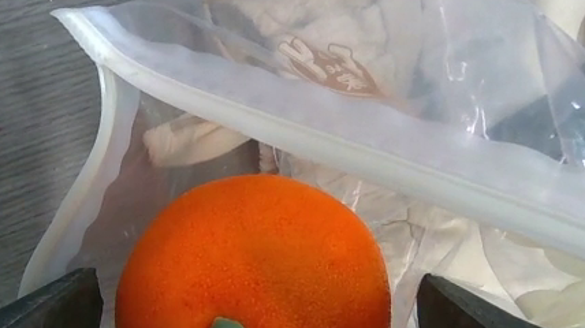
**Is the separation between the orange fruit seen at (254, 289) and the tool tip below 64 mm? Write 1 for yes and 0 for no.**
1

